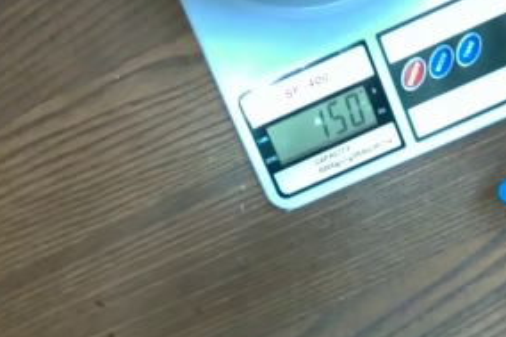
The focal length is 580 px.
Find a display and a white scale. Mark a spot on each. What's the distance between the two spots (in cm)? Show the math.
Display: pixel (339, 116), depth ≈ 28.8 cm
White scale: pixel (371, 68), depth ≈ 28.1 cm
Offset across the image ≈ 2.7 cm
Depth offset = 28.8 - 28.1 = 0.7 cm
Distance = √(offset across the image² + depth offset²) = √(2.7² + 0.7²) = 2.8 cm
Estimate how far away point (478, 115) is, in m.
0.287
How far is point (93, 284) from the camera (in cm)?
32.0
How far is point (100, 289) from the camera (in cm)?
32.0
